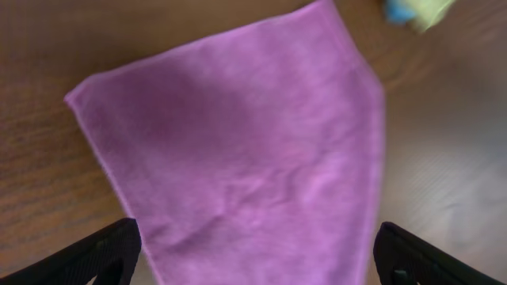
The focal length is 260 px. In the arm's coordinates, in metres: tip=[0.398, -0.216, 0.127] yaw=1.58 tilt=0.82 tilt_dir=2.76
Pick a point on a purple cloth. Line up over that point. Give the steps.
Purple cloth: at (233, 123)
Going straight down, the gripper lands at: (194, 225)
Error right in the image ≈ 0.030 m
Error up in the image ≈ 0.092 m
Image right, in the arm's axes = (cos(yaw), sin(yaw)) = (cos(1.58), sin(1.58)) = (-0.009, 1.000)
Image up, in the arm's axes = (-sin(yaw), cos(yaw)) = (-1.000, -0.009)
Move = error right × image right + error up × image up = 0.030 × (-0.009, 1.000) + 0.092 × (-1.000, -0.009) = (-0.092, 0.029) m
Target = tip + move = (0.398, -0.216) + (-0.092, 0.029) = (0.306, -0.187) m
Distance to move = √((-0.092)² + 0.029²) = 0.096 m
Lined up before moving (within 0.02 m)? 0.096 ≥ 0.02, so no
